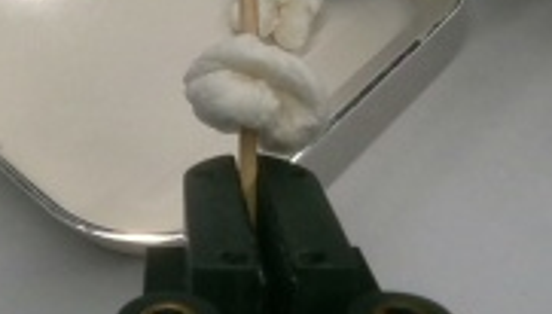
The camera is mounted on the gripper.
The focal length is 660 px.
Judge whether the spot at pixel [529, 99] lies more than 50 centimetres away from the camera. Yes or no? -> no
Tell me the distance from the camera to the spot at pixel [462, 111]. Report lengths in cm. Leave out the unit. -> 20
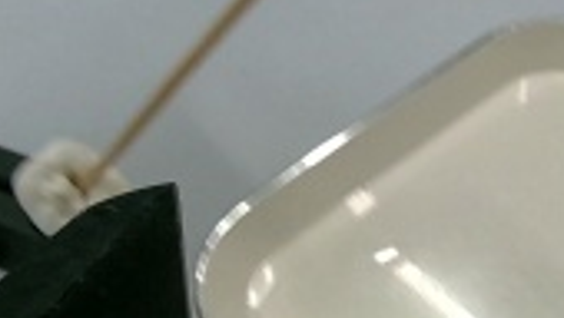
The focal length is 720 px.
Judge whether the spot at pixel [515, 243] lies more than 41 centimetres away from the camera. Yes or no? -> no
Tell me the distance from the camera to the spot at pixel [519, 187]. Report lengths in cm. Leave out the unit. -> 21
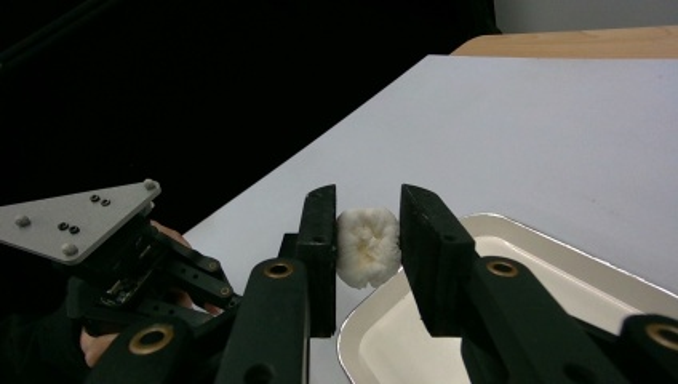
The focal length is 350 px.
Judge whether the spot at pixel [115, 322] lies more than 31 centimetres away from the camera. Yes or no? -> no
Tell me the distance from the camera to the spot at pixel [371, 245]. Report lengths in cm. Leave out the unit. -> 9
